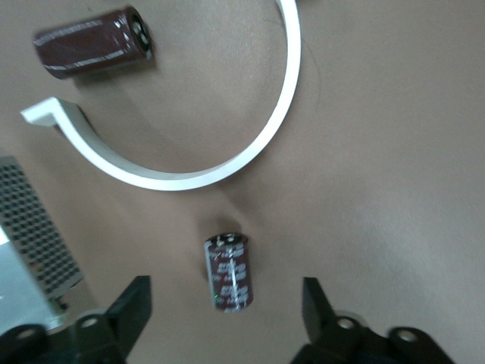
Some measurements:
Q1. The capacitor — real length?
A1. 5 cm.

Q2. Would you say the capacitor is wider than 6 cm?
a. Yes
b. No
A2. b

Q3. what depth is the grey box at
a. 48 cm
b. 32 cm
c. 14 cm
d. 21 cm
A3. d

